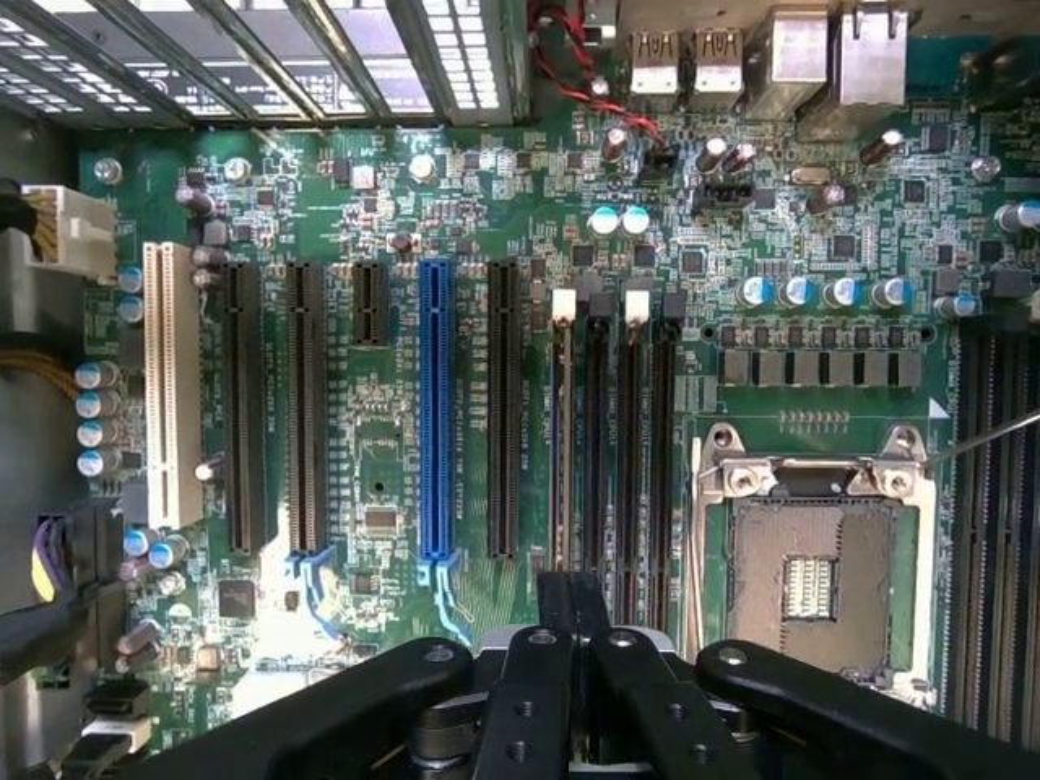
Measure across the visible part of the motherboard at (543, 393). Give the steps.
True span ≈ 27.0 cm
Edge pixels: (87, 416), (957, 373)
Span in pixels = √((957 − 87)² + (416 − 373)²) = 871 px
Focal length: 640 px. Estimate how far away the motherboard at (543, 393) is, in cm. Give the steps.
Distance from the camera = focal length × true span ÷ span in pixels = 640 × 27.0 ÷ 871 = 19.8 cm
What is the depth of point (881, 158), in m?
0.187
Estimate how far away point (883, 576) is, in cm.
19.7
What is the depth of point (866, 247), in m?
0.193
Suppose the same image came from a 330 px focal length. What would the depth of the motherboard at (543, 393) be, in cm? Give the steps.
Distance from the camera = focal length × true span ÷ span in pixels = 330 × 27.0 ÷ 871 = 10.2 cm
